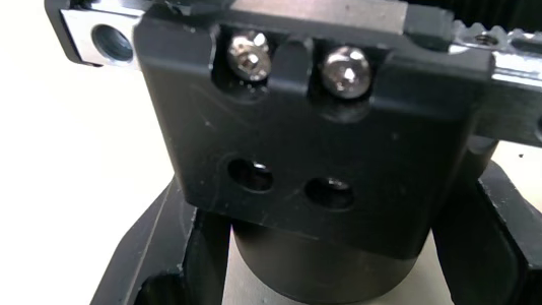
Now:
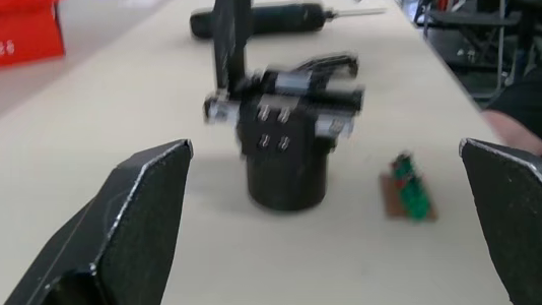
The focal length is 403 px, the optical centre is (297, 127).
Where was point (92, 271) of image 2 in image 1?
on the gripper
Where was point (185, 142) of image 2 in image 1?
on the gripper
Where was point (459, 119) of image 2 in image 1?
out of view
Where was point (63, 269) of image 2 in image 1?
on the gripper
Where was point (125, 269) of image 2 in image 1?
on the gripper
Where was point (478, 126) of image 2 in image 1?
out of view
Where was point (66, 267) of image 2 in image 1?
on the gripper
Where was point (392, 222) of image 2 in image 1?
out of view
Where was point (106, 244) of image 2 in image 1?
on the gripper
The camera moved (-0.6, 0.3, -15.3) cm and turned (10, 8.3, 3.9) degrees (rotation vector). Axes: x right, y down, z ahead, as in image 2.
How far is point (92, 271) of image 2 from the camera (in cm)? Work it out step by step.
In image 1: it moves with the camera, so can't triangulate
Depth by eye ≈ 5.7 cm
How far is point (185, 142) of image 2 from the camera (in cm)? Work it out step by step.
In image 1: it moves with the camera, so can't triangulate
Depth by eye ≈ 9.8 cm
